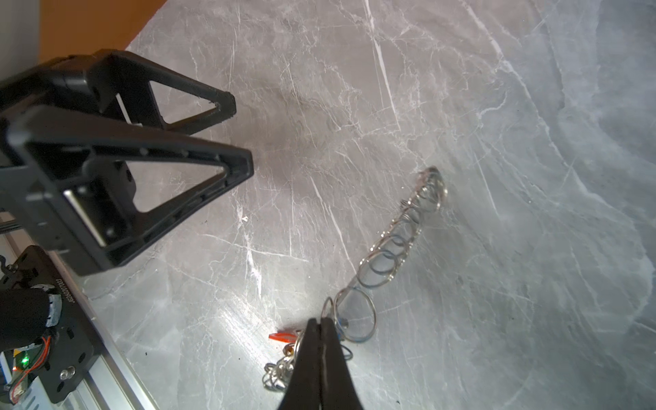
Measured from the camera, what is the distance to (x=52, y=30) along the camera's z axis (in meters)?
0.35

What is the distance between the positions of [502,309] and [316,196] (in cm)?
19.7

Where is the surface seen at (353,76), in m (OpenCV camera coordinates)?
(0.044, -0.146, 0.297)

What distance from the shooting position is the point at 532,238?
209 millimetres

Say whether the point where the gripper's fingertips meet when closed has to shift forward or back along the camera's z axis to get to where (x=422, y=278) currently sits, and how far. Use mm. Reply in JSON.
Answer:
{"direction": "forward", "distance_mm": 125}

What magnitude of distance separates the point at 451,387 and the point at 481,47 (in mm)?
334

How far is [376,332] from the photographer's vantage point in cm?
21.5

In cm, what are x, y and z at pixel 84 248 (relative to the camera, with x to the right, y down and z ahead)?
(-9.9, 2.0, 9.6)

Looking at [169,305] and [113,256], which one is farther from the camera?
[169,305]

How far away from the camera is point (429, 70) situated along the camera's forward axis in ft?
0.91

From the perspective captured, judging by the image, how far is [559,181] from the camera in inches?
8.54

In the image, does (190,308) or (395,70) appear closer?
(190,308)

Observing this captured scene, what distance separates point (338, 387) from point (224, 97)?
197mm

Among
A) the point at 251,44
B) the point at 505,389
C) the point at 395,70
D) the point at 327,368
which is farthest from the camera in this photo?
the point at 251,44

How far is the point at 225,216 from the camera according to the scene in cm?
28.2

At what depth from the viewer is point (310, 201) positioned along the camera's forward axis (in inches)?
10.38

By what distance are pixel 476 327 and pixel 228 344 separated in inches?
9.39

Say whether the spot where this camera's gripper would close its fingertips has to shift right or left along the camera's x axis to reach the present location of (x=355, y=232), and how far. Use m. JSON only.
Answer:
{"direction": "right", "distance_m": 0.039}

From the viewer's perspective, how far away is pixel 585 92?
233mm

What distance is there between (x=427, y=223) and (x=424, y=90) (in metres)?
0.15

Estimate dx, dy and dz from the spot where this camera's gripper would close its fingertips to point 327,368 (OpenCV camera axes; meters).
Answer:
(0.003, -0.004, -0.027)

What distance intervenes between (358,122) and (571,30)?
0.25 metres

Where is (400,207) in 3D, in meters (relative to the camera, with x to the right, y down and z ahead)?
(0.085, 0.010, 0.241)

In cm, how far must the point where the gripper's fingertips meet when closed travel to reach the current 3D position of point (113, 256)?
9.7

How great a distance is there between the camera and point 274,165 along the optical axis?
0.938ft

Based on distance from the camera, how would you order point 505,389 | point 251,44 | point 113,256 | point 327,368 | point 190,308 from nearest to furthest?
point 327,368 < point 113,256 < point 505,389 < point 190,308 < point 251,44
